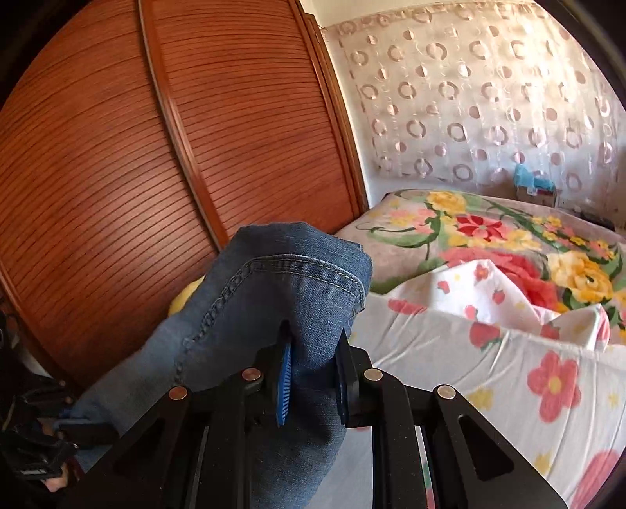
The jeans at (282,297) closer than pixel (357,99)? yes
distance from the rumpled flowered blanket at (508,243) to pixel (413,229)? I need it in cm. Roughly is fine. about 40 centimetres
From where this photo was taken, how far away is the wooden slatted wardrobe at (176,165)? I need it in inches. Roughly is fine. about 23 inches
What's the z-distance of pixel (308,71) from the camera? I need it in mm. about 829 millimetres
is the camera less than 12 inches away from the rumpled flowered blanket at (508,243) no
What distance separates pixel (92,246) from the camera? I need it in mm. about 455 millimetres
